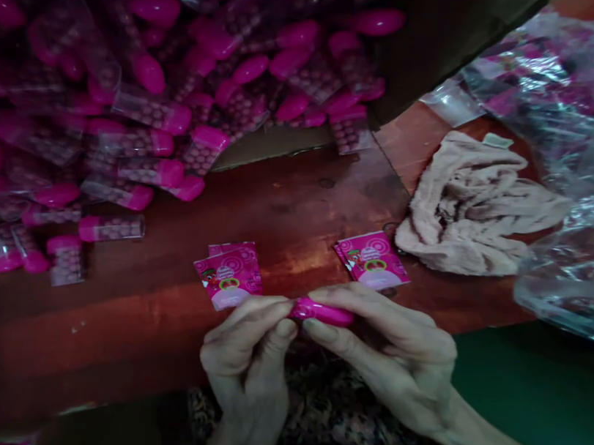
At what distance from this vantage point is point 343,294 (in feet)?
0.553

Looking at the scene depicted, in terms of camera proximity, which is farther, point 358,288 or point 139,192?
point 139,192

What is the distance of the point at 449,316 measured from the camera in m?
0.278

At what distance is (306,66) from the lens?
0.217 meters

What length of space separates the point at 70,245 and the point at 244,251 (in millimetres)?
192

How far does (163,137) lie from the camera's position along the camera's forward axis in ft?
0.651

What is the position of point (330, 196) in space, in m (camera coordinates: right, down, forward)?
(0.035, -0.039, 0.274)

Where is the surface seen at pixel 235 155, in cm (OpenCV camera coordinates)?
(-7.1, -10.4, 25.4)

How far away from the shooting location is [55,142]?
16.1cm

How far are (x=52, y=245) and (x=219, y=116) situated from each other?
27.3 centimetres

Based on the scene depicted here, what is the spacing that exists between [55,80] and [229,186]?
20.8 centimetres

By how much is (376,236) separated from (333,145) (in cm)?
14.1

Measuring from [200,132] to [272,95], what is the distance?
0.328ft

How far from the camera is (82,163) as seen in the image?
0.189 metres

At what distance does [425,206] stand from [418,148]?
0.091 metres

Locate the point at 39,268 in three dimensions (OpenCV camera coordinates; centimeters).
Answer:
(-26.7, 6.8, 18.9)

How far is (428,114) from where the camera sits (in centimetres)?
30.1

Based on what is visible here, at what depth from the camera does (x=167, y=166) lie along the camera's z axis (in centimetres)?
20.1

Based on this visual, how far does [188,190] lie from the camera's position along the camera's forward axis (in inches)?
9.04

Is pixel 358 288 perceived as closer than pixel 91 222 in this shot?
Yes
